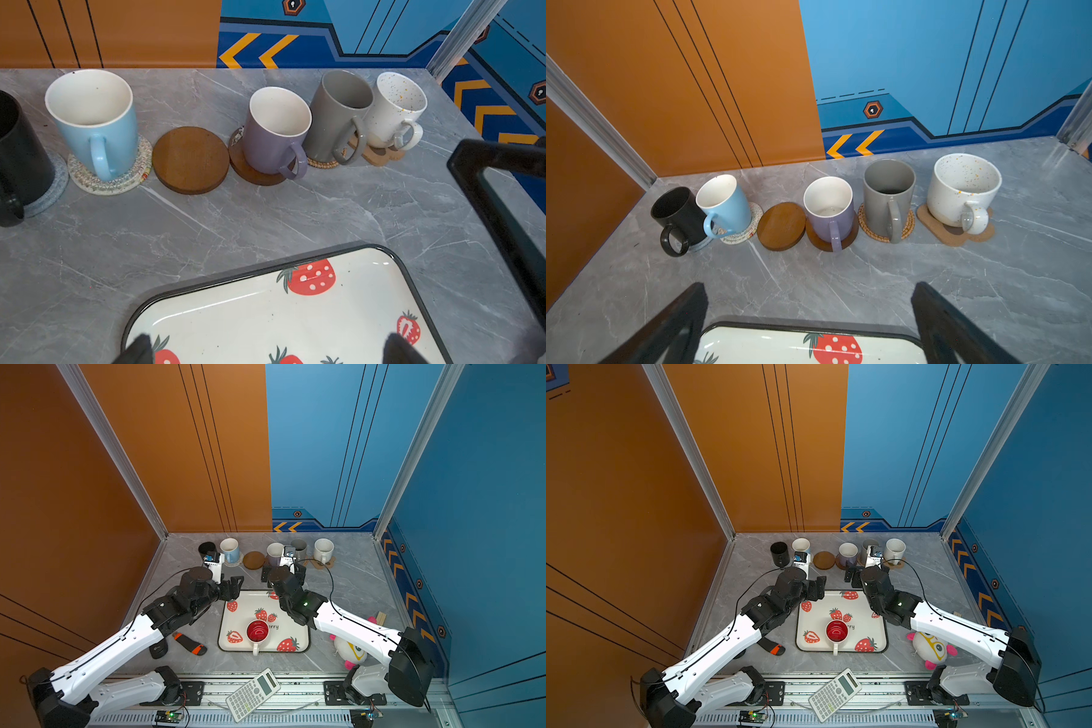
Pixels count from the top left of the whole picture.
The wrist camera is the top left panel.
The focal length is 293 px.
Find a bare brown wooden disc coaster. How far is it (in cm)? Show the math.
Location: (189, 161)
Opposite edges: (151, 161), (229, 161)
Size in pixels = 229 − 151 = 78 px
True size ≈ 10.7 cm
Depth = focal length × true size ÷ size in pixels = 293 × 10.7 ÷ 78 = 40.2 cm
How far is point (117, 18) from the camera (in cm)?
46.6
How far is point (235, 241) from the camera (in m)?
0.384
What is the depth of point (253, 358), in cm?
31.5
